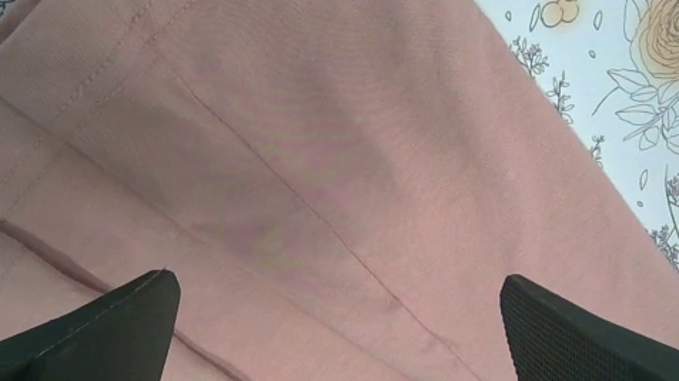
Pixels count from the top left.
So if I just push forward from here, do I pass within 0.9 in of the dusty salmon-pink cloth t-shirt seen at x=324, y=186? Reply YES or NO.
YES
fingertips to the dusty salmon-pink cloth t-shirt seen at x=324, y=186, forward component along the approach axis only (inches)? Digits only.
1.8
